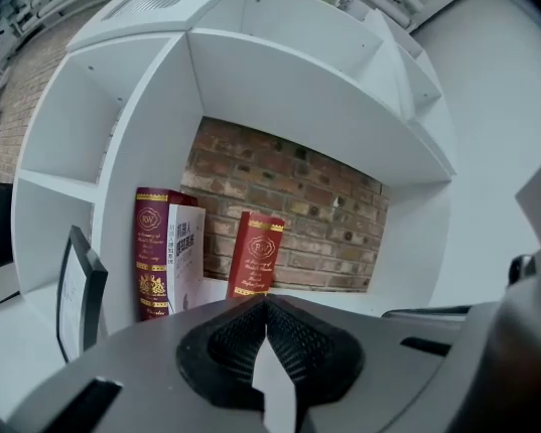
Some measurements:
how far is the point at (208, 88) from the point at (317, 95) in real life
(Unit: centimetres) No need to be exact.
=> 22 centimetres
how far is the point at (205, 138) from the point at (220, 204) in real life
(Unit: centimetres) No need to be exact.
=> 21 centimetres
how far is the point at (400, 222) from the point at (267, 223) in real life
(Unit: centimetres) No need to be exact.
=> 55 centimetres
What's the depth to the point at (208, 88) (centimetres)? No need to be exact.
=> 25 centimetres
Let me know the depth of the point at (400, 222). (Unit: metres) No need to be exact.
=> 0.46 metres
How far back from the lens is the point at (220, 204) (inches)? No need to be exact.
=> 17 inches
